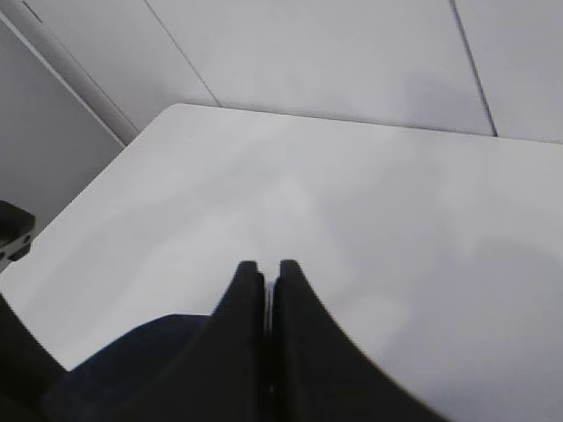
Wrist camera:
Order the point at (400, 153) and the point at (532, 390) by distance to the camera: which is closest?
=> point at (532, 390)
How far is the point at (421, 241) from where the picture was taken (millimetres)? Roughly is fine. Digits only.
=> 365
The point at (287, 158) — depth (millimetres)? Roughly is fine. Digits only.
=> 523
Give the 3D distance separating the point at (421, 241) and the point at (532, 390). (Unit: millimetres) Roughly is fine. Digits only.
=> 123
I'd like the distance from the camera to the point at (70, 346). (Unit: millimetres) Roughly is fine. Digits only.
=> 494
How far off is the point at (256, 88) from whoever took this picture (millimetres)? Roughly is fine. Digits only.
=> 567
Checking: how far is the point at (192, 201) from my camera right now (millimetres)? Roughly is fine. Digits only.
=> 566
